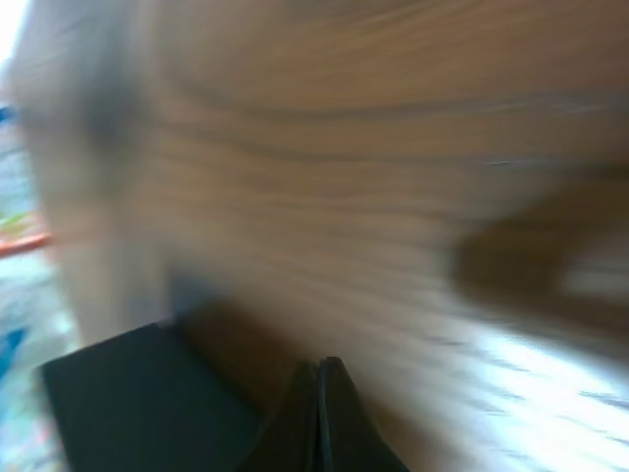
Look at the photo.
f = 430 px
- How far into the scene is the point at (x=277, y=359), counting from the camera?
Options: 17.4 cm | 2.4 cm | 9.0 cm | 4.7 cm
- 17.4 cm
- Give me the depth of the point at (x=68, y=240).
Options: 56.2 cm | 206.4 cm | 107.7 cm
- 56.2 cm
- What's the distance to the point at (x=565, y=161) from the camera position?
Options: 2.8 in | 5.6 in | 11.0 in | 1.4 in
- 2.8 in
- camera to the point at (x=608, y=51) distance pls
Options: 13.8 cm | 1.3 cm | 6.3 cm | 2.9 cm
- 6.3 cm
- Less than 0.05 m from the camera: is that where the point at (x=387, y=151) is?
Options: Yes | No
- No
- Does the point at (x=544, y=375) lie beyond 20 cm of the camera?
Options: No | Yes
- No
